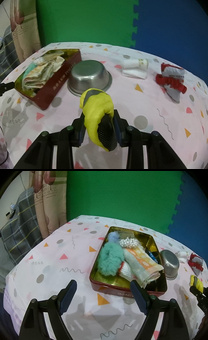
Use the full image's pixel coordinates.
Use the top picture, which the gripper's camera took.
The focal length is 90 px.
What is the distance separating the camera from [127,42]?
400mm

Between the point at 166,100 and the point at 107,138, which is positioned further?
the point at 166,100

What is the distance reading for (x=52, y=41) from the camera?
1.875ft

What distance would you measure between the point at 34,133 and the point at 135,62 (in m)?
0.31

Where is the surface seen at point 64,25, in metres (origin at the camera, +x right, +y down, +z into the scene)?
(-0.255, -0.407, 0.441)

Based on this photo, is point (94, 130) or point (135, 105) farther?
point (135, 105)

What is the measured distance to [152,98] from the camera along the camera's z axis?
19.8 centimetres

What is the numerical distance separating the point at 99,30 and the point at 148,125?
46.9cm

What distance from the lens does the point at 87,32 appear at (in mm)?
434

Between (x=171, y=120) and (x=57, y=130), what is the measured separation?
0.26m

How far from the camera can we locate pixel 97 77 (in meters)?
0.20

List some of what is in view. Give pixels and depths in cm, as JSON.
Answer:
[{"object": "yellow glove", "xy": [97, 108], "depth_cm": 9.1}, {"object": "steel bowl", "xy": [89, 77], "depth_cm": 19.7}, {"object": "red tin", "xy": [48, 82], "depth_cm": 17.6}, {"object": "desk", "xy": [150, 104], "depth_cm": 18.8}]

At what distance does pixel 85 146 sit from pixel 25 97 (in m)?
0.18

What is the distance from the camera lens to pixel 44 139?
5.0 cm

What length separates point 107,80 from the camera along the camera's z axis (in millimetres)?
227

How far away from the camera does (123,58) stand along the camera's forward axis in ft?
1.07

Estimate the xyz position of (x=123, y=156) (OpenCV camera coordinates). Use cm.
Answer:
(3.6, 12.7, 11.1)

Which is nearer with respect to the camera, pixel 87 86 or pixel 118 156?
pixel 118 156
